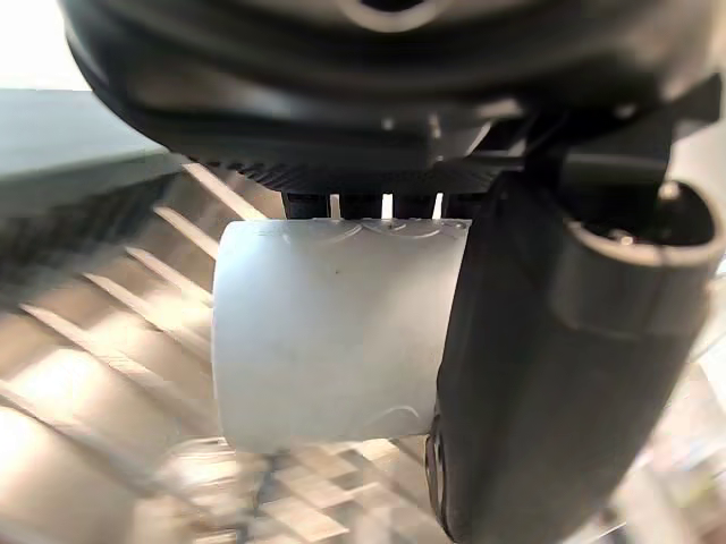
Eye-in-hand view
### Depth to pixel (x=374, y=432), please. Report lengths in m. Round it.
Approximately 0.09 metres

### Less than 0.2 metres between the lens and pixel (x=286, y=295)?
Yes

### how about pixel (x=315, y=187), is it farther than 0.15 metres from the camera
No

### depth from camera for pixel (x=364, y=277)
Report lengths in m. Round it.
Approximately 0.09 metres

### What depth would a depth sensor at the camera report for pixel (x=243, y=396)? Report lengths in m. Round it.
Approximately 0.09 metres

